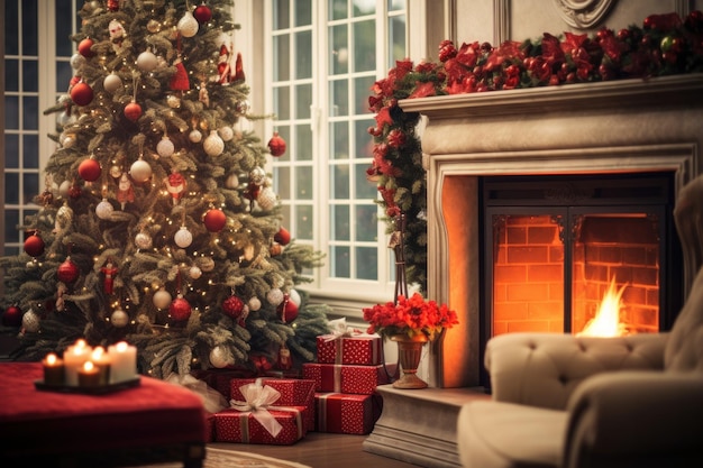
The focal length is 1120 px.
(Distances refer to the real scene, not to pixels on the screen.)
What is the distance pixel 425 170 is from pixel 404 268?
1.64 ft

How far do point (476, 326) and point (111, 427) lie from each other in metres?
2.31

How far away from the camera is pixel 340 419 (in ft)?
18.5

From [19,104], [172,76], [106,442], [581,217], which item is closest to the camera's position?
[106,442]

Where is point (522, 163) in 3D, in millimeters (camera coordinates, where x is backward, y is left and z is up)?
(-4828, -738, 305)

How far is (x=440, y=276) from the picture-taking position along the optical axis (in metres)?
5.22

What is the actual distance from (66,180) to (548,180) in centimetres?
255

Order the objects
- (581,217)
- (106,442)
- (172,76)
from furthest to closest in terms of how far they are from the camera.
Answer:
(172,76) > (581,217) > (106,442)

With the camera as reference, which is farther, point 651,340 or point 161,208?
point 161,208

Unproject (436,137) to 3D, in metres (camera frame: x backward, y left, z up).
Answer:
(-5.15, -0.39, 0.44)

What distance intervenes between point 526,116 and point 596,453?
6.89 ft

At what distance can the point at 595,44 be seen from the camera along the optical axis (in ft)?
14.7

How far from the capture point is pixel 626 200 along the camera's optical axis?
15.2ft

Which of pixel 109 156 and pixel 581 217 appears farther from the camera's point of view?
pixel 109 156

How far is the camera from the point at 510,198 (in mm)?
5098

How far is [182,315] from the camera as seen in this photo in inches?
220

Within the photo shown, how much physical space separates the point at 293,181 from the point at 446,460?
2631 mm

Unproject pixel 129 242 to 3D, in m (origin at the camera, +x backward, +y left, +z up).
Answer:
(-5.74, 1.14, -0.05)

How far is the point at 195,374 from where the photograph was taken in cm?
581

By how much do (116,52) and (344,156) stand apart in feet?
5.03

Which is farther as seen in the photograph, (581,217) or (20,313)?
(20,313)

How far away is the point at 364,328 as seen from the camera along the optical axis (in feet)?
20.9

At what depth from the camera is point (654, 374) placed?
10.1ft
